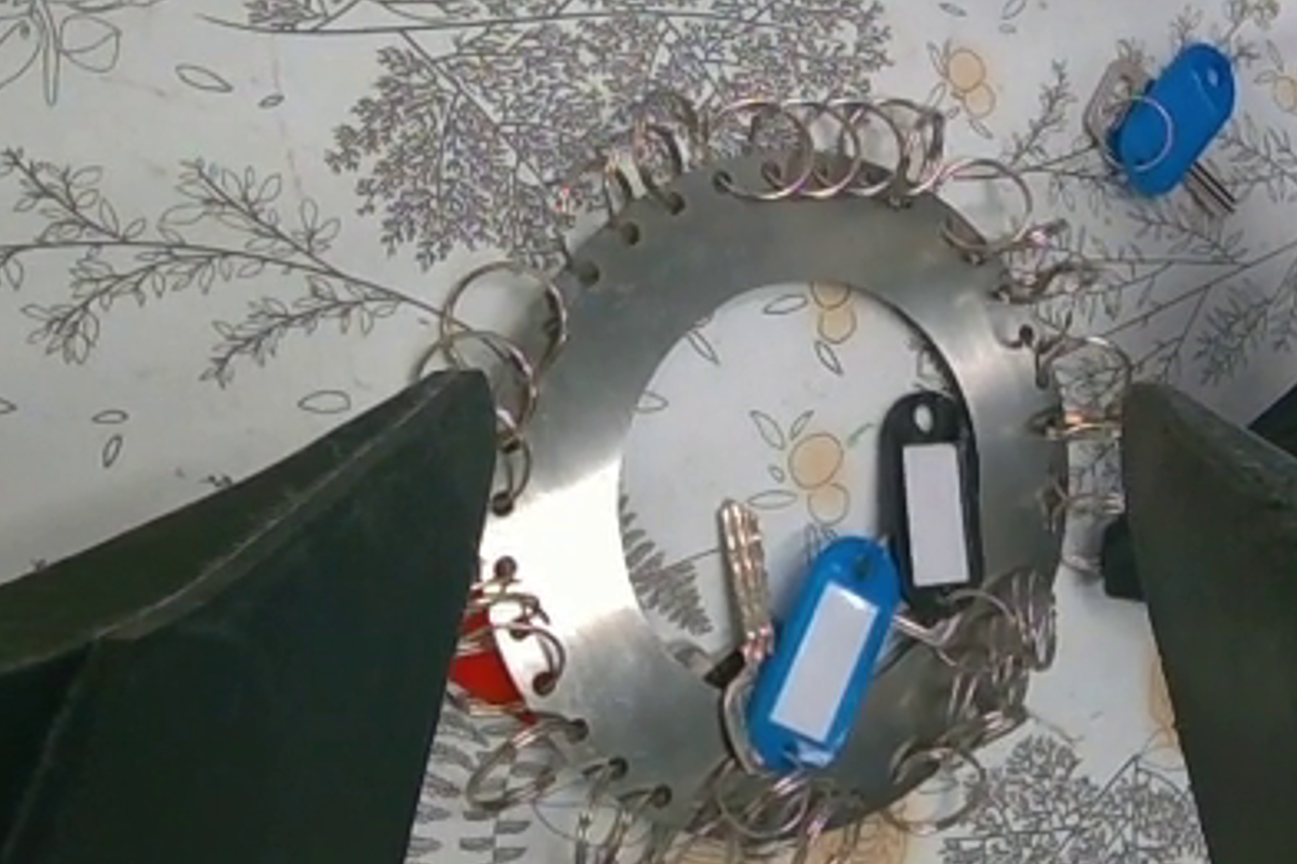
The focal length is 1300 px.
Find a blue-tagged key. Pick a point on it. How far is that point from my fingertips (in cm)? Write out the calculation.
Where the fingertips would meet: pixel (802, 407), depth ≈ 14.9 cm
Blue-tagged key: pixel (815, 683), depth ≈ 26.0 cm
Forward = object depth − fingertip depth = 26.0 − 14.9 = 11.1 cm
Right of the fingertips ≈ 0.2 cm
Down from the fingertips ≈ 6.9 cm
Distance = √(forward² + right² + down²) = √(11.1² + 0.2² + 6.9²) = 13.1 cm
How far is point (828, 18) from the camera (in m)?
0.281
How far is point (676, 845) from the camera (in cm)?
25.6
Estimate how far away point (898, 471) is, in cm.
28.2
